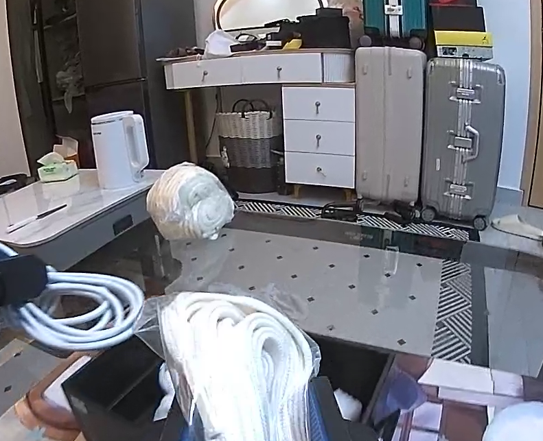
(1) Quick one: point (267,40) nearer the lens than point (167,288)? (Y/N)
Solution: N.
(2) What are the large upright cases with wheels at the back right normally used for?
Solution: Carrying belongings when travelling
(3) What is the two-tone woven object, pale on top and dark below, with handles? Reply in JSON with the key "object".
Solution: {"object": "basket"}
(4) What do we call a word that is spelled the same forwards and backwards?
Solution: A word that reads the same in both directions is called a palindrome.
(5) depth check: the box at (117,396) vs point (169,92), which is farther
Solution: point (169,92)
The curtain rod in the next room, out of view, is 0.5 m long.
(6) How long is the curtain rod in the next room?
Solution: The curtain rod is 0.5 m long.
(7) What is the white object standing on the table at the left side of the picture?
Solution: It is an electric kettle.
